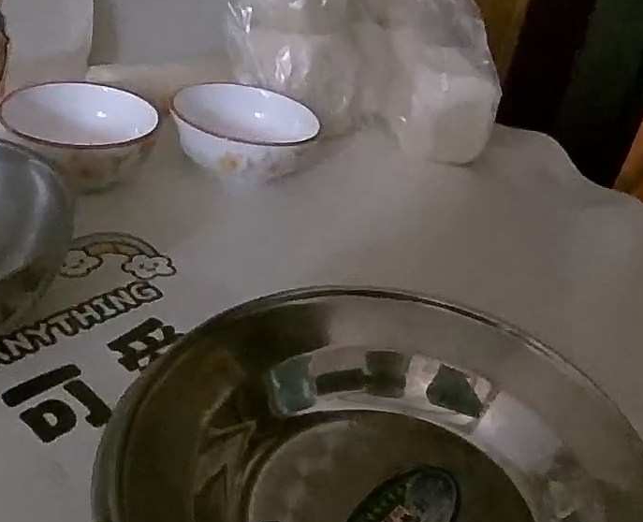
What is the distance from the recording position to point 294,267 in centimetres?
34.4

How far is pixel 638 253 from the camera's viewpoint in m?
0.480

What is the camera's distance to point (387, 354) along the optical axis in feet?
0.700

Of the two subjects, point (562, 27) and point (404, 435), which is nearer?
point (404, 435)

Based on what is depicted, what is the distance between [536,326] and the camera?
36.1 cm

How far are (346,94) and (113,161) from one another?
7.62 inches

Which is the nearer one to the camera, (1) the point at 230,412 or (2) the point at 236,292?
(1) the point at 230,412

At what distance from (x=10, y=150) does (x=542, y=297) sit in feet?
0.943

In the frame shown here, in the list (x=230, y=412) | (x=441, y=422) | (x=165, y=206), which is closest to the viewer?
(x=230, y=412)

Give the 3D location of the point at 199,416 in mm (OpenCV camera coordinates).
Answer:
(-31, 40, 176)

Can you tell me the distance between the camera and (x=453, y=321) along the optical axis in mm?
216

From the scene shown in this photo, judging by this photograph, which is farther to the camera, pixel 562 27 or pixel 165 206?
pixel 562 27

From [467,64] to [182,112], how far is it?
19.7 cm

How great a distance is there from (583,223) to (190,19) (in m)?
0.313

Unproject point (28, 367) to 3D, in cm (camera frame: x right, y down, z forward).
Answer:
(-10.8, 3.8, 24.3)

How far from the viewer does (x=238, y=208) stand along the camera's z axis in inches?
14.79

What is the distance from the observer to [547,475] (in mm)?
197

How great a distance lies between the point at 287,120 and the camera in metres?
0.424

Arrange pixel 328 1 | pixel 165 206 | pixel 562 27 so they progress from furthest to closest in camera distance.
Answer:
pixel 562 27
pixel 328 1
pixel 165 206

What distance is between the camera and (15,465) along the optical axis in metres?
0.205

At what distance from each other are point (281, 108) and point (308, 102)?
30mm

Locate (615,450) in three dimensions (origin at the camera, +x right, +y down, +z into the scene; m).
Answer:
(0.090, 0.052, 0.192)

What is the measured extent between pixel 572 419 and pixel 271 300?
9.9 centimetres
